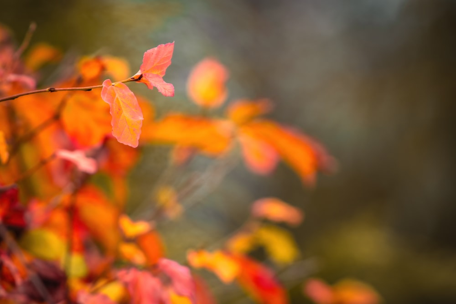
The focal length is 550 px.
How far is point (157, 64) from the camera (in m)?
0.30
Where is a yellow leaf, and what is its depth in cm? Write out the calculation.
Pixel: (215, 264)
Endpoints: (187, 253), (239, 272)
Apparent size = √((239 - 187)² + (272 - 253)²) = 55 px
True size ≈ 4.3 cm
Distance = focal length · true size / apparent size = 550 · 4.3 / 55 = 43.0 cm
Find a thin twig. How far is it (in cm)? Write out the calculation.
Pixel: (35, 167)
Endpoints: (14, 182), (55, 154)
Apparent size = √((55 - 14)² + (182 - 154)²) = 50 px
True size ≈ 3.5 cm
Distance = focal length · true size / apparent size = 550 · 3.5 / 50 = 38.5 cm
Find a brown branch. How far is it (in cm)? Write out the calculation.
Pixel: (26, 40)
Endpoints: (16, 58), (35, 23)
Apparent size = √((35 - 16)² + (58 - 23)²) = 40 px
True size ≈ 2.6 cm
Distance = focal length · true size / apparent size = 550 · 2.6 / 40 = 35.8 cm
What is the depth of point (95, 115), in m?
0.38
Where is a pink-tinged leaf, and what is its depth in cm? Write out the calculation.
Pixel: (123, 112)
Endpoints: (108, 79), (135, 146)
Apparent size = √((135 - 108)² + (146 - 79)²) = 72 px
True size ≈ 3.9 cm
Distance = focal length · true size / apparent size = 550 · 3.9 / 72 = 29.8 cm
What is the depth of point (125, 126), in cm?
29.3
